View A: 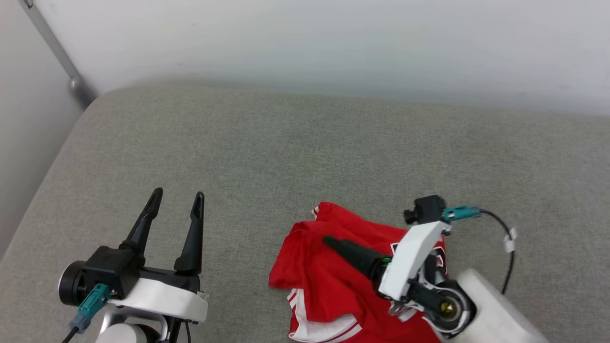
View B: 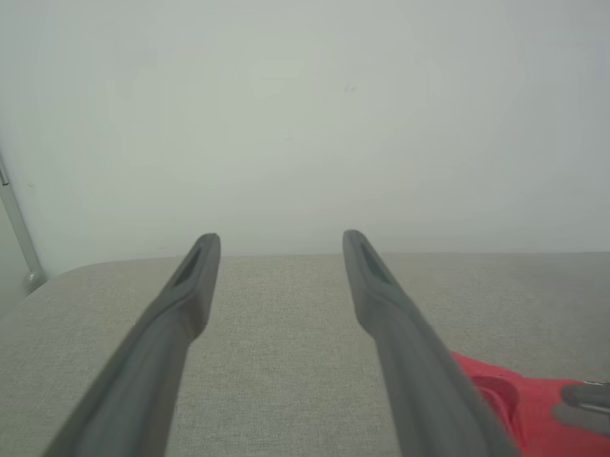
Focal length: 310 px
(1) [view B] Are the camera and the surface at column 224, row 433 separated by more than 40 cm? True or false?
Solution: false
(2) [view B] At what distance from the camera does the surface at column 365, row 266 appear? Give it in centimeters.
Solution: 8.6 cm
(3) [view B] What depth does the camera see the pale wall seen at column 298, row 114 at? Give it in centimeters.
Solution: 57.0 cm
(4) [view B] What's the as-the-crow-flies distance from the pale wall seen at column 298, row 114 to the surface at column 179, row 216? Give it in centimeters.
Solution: 32.0 cm
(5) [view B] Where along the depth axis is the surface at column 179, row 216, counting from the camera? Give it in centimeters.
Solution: 64.2 cm
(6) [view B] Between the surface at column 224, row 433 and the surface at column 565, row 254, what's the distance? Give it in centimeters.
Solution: 59.1 cm
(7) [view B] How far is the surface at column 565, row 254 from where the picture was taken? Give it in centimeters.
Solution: 52.8 cm
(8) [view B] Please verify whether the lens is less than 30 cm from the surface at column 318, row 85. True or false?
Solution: false
